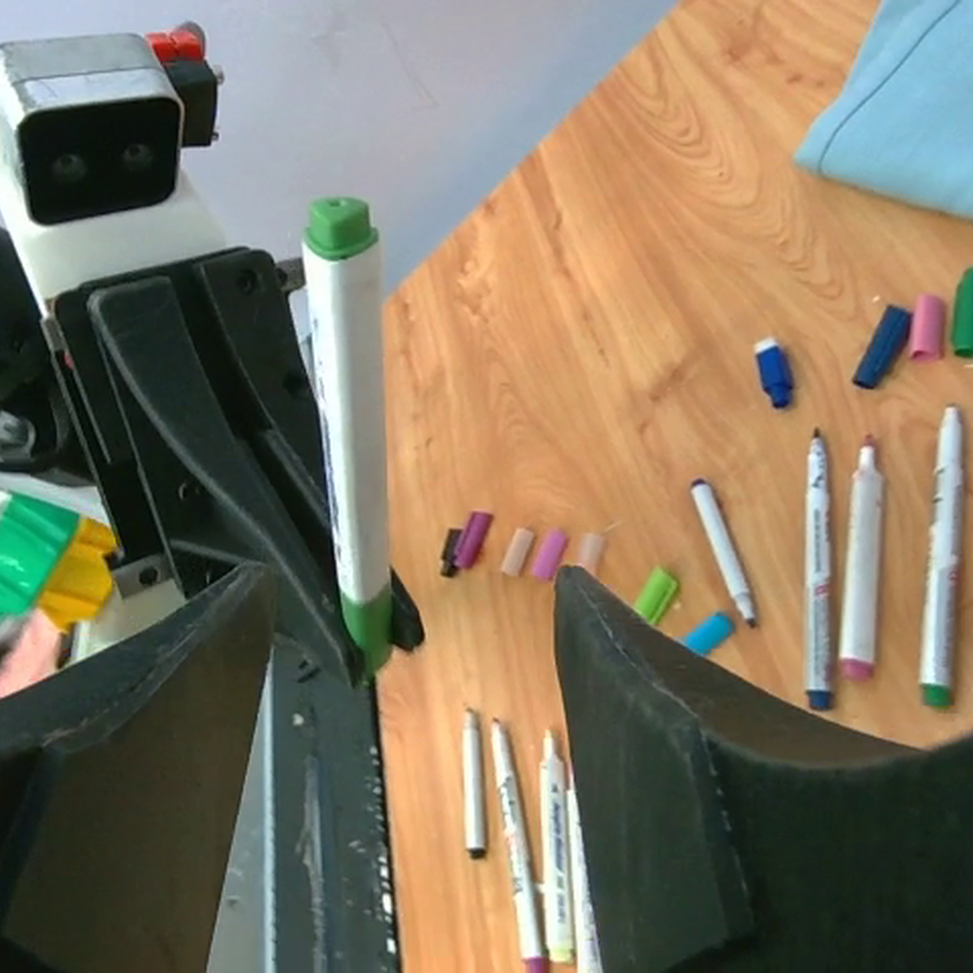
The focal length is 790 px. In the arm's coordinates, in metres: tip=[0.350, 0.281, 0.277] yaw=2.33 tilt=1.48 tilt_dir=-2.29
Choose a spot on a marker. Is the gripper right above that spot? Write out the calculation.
Marker: at (343, 426)
Where the gripper would land: (875, 797)
Offset right in the image: about -0.001 m
Offset up in the image: about 0.027 m
Image right, in the arm's axes = (cos(yaw), sin(yaw)) = (cos(2.33), sin(2.33)) = (-0.688, 0.725)
Image up, in the arm's axes = (-sin(yaw), cos(yaw)) = (-0.725, -0.688)
Move = offset right * image right + offset up * image up = -0.001 * (-0.688, 0.725) + 0.027 * (-0.725, -0.688) = (-0.019, -0.019) m
Goal = tip + move = (0.350, 0.281) + (-0.019, -0.019) = (0.331, 0.262) m
Distance to move = sqrt((-0.019)^2 + (-0.019)^2) = 0.027 m
Lined up (within 0.02 m)? 0.027 >= 0.02, so no
